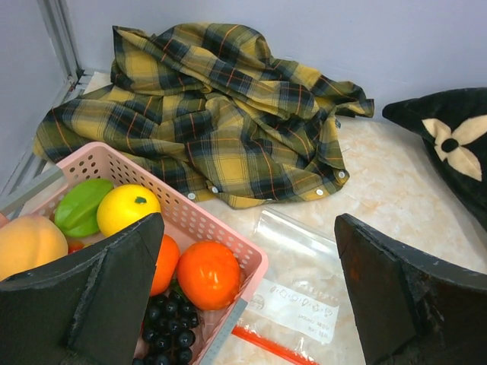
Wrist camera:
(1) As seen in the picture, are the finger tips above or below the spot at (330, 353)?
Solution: above
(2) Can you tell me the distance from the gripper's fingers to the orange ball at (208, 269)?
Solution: 22.3 cm
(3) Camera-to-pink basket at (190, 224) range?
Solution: 41.4 cm
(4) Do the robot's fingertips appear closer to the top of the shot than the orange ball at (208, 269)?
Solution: yes
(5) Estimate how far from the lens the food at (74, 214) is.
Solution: 37.5 cm
